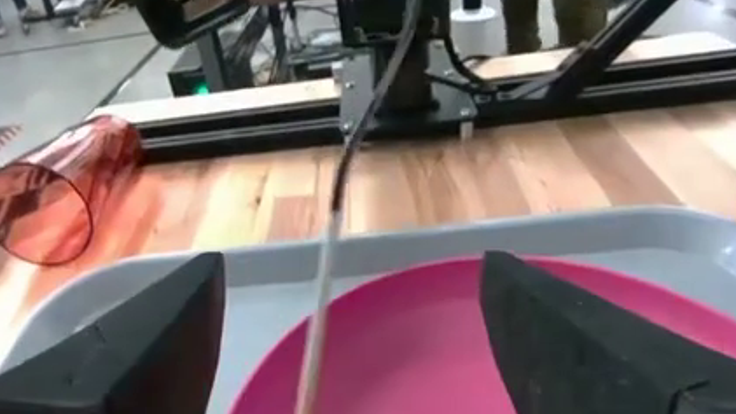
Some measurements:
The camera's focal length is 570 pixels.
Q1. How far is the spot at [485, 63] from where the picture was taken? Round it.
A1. Roughly 63 centimeters.

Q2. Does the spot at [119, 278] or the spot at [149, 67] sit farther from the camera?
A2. The spot at [149, 67].

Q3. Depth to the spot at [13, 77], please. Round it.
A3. Roughly 378 centimeters.

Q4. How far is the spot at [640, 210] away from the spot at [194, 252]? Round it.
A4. Roughly 29 centimeters.

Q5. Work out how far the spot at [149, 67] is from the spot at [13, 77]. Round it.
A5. Roughly 118 centimeters.

